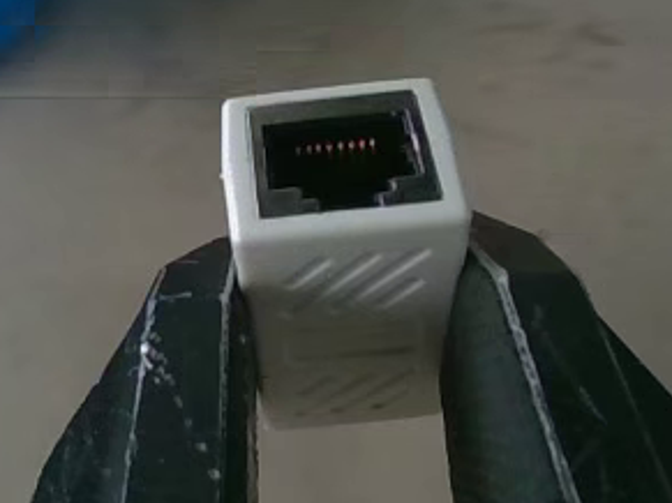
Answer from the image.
[request] Can u tell how long the tiny white rectangular plastic coupler @ column 345, row 245 is
In centimetres, please.
[reply] approximately 3.4 cm
[request] gripper aperture needed for the tiny white rectangular plastic coupler @ column 345, row 245, in centimetres?
[reply] approximately 2.0 cm
